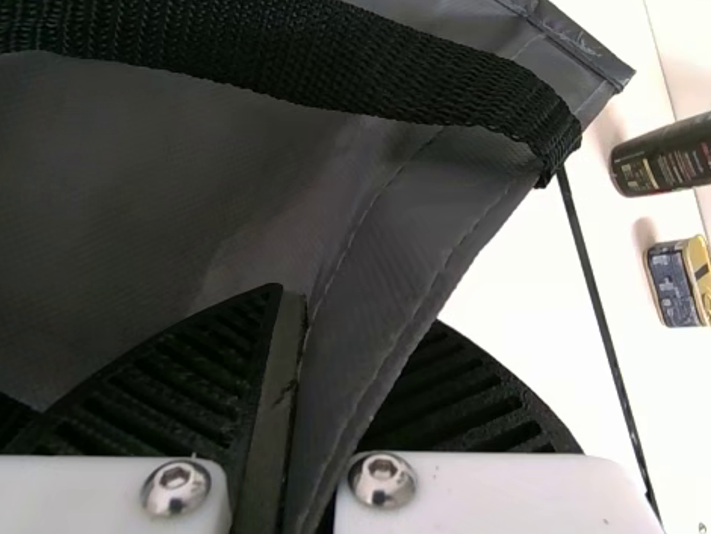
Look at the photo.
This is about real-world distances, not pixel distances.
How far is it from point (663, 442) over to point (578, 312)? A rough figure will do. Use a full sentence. Point (663, 442) and point (578, 312) are 197 millimeters apart.
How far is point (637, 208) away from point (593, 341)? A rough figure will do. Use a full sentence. From point (637, 208) to point (593, 341) it is 188 millimeters.
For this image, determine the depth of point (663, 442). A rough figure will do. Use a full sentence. The depth at point (663, 442) is 634 millimeters.
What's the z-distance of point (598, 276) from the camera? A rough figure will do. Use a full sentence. Point (598, 276) lies at roughly 597 millimeters from the camera.
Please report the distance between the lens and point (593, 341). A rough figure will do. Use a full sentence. In this image, the depth of point (593, 341) is roughly 578 millimeters.
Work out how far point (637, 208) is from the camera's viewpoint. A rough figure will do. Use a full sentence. Point (637, 208) has a depth from the camera of 667 millimeters.
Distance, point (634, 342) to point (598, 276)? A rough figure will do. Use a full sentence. The distance of point (634, 342) from point (598, 276) is about 91 millimeters.
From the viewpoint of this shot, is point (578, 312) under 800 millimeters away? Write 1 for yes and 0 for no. 1
